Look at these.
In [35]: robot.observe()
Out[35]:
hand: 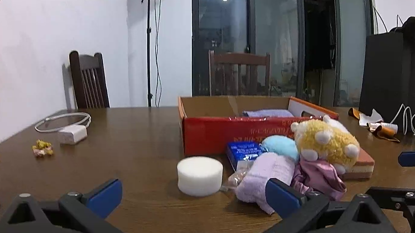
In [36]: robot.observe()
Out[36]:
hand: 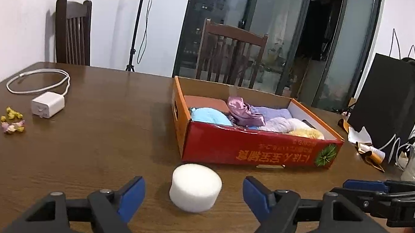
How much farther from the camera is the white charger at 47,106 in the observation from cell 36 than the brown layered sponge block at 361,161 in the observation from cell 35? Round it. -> 6 centimeters
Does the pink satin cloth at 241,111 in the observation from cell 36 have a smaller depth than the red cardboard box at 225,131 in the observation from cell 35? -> no
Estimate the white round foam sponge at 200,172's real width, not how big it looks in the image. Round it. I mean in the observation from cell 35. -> 6 centimeters
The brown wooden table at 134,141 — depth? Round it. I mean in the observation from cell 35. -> 47 centimeters
